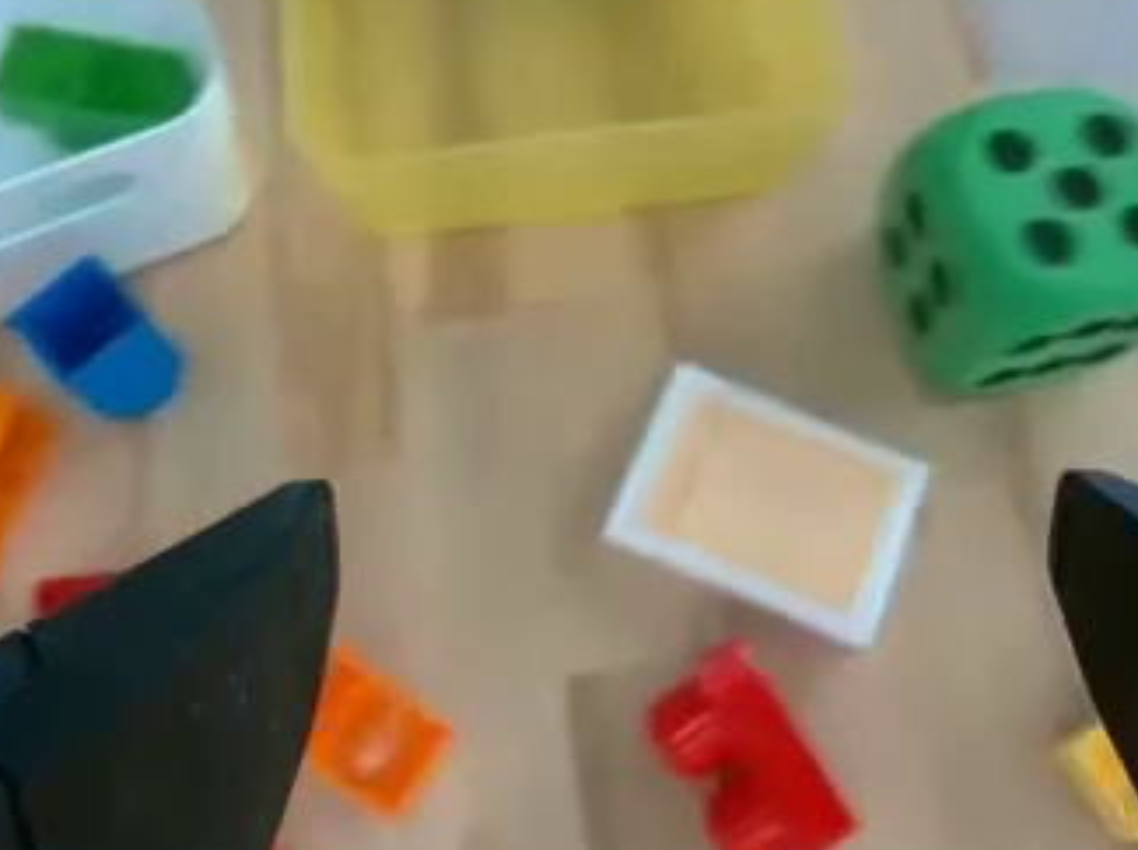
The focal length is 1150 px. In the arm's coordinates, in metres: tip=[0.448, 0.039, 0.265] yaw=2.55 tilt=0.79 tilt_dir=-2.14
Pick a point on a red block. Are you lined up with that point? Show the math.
Red block: pixel (726, 736)
Going straight down, the gripper lands at: (662, 772)
Error right in the picture ≈ 0.018 m
Error up in the picture ≈ 0.009 m
Picture right, in the arm's axes = (cos(yaw), sin(yaw)) = (cos(2.55), sin(2.55)) = (-0.830, 0.558)
Picture up, in the arm's axes = (-sin(yaw), cos(yaw)) = (-0.558, -0.830)
Move = error right × picture right + error up × picture up = 0.018 × (-0.830, 0.558) + 0.009 × (-0.558, -0.830) = (-0.020, 0.003) m
New position = tip + move = (0.448, 0.039) + (-0.020, 0.003) = (0.428, 0.042) m
Length of the move = √((-0.020)² + 0.003²) = 0.02022 m
Lined up (within 0.02 m)? 0.02022 ≥ 0.02, so no
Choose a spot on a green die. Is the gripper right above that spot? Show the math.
Green die: pixel (1034, 201)
Going straight down, the gripper lands at: (662, 772)
Error right in the picture ≈ 0.113 m
Error up in the picture ≈ 0.159 m
Picture right, in the arm's axes = (cos(yaw), sin(yaw)) = (cos(2.55), sin(2.55)) = (-0.830, 0.558)
Picture up, in the arm's axes = (-sin(yaw), cos(yaw)) = (-0.558, -0.830)
Move = error right × picture right + error up × picture up = 0.113 × (-0.830, 0.558) + 0.159 × (-0.558, -0.830) = (-0.183, -0.069) m
New position = tip + move = (0.448, 0.039) + (-0.183, -0.069) = (0.265, -0.030) m
Length of the move = √((-0.183)² + (-0.069)²) = 0.196 m
Lined up (within 0.02 m)? 0.196 ≥ 0.02, so no
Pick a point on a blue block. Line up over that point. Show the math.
Blue block: pixel (85, 330)
Going straight down, the gripper lands at: (662, 772)
Error right in the picture ≈ -0.182 m
Error up in the picture ≈ 0.126 m
Picture right, in the arm's axes = (cos(yaw), sin(yaw)) = (cos(2.55), sin(2.55)) = (-0.830, 0.558)
Picture up, in the arm's axes = (-sin(yaw), cos(yaw)) = (-0.558, -0.830)
Move = error right × picture right + error up × picture up = -0.182 × (-0.830, 0.558) + 0.126 × (-0.558, -0.830) = (0.081, -0.206) m
New position = tip + move = (0.448, 0.039) + (0.081, -0.206) = (0.529, -0.167) m
Length of the move = √(0.081² + (-0.206)²) = 0.221 m
Already lined up (within 0.02 m)? 0.221 ≥ 0.02, so no
